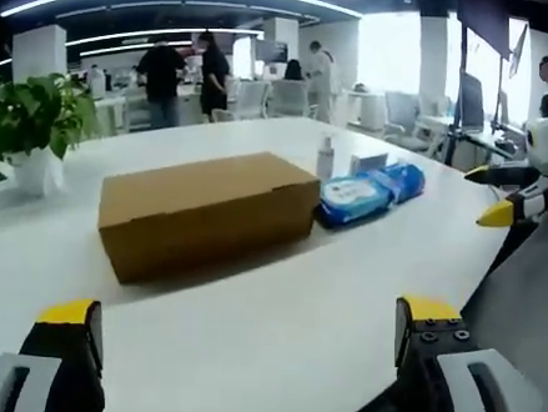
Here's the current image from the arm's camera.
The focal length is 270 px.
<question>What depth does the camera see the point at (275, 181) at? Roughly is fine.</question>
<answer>Roughly 36 centimetres.</answer>
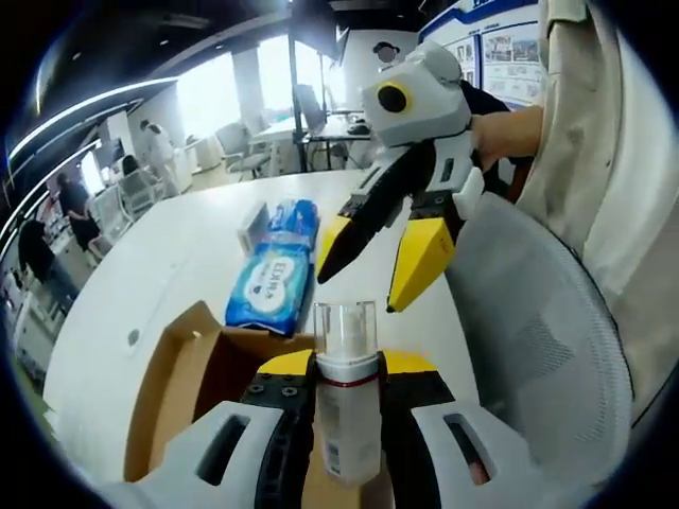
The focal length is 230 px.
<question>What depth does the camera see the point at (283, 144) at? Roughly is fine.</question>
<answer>Roughly 216 centimetres.</answer>
